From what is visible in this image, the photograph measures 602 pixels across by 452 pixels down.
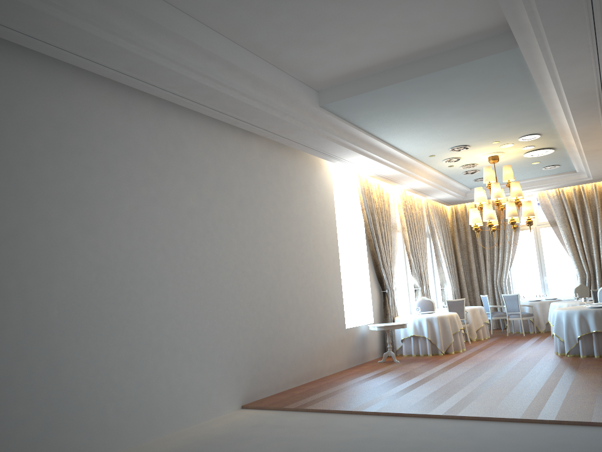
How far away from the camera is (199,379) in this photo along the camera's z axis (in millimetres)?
6736

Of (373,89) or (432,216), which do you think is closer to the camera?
(373,89)

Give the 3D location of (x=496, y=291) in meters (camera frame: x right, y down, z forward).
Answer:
(6.09, 2.04, 16.23)

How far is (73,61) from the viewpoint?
5.44 meters

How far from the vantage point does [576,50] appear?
20.2 feet

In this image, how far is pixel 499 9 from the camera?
6051mm

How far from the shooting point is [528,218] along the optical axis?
11616 millimetres

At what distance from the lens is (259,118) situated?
758 cm

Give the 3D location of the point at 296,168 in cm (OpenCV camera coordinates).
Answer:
(-8, -106, 961)

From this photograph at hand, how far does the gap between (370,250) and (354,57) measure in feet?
18.7

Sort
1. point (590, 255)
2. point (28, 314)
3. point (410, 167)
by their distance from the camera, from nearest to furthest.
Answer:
point (28, 314)
point (410, 167)
point (590, 255)

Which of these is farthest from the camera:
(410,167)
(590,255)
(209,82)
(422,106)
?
(590,255)

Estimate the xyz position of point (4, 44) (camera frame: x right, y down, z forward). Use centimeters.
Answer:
(-291, -178, 512)

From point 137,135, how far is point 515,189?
8.32 m

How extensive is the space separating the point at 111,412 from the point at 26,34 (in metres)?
3.88

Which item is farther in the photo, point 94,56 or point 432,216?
point 432,216

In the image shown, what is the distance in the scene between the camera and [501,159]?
40.9 ft

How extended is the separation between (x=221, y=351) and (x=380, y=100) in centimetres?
438

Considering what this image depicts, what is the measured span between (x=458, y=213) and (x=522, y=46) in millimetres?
11239

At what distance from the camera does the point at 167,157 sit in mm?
6818

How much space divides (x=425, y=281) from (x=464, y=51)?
27.3ft

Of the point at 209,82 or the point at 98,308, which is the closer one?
the point at 98,308

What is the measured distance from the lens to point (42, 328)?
5.04 m
